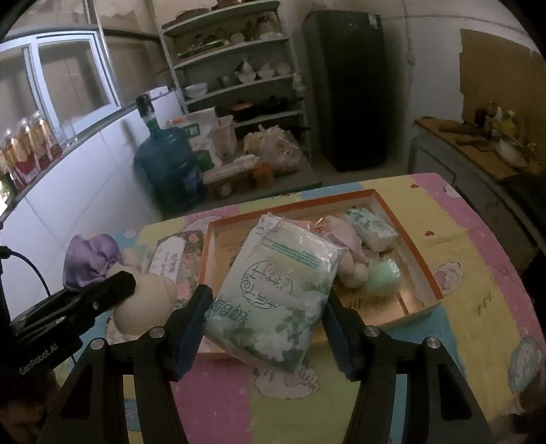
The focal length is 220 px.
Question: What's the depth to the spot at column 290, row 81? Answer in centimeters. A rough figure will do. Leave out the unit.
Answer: 168

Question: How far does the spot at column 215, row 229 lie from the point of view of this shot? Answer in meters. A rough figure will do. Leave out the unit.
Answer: 0.37

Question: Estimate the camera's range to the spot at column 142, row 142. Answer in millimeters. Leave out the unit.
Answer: 920

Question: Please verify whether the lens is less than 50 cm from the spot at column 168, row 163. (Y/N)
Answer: N.

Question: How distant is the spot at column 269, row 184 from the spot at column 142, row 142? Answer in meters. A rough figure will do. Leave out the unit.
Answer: 0.69

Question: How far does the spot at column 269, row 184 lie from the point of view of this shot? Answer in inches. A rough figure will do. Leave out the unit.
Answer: 39

